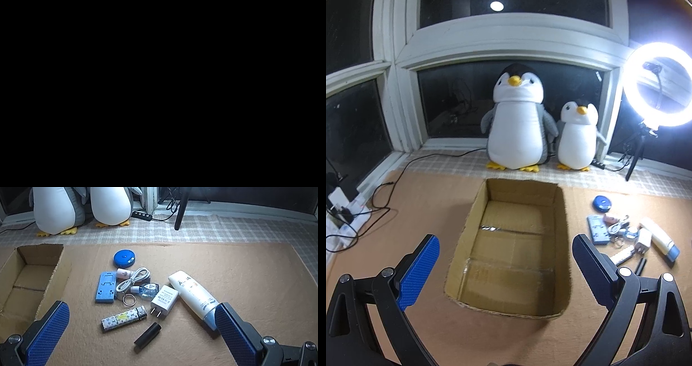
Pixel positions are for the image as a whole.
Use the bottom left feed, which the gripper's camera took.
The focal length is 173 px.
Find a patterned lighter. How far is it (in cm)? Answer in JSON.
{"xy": [124, 319], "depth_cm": 28.7}
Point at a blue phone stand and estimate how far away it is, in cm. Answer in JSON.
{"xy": [105, 287], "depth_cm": 34.3}
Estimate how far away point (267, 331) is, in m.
0.243
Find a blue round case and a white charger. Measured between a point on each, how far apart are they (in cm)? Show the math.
Blue round case: at (125, 258), depth ~ 39.4 cm
White charger: at (163, 300), depth ~ 29.6 cm
Gap across the image ~ 10.6 cm
Depth gap = 39.4 - 29.6 = 9.8 cm
Total distance = sqrt(gap across the image**2 + depth gap**2) = sqrt(10.6**2 + 9.8**2) = 14.4 cm
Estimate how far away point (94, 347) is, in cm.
25.6
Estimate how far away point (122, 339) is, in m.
0.270
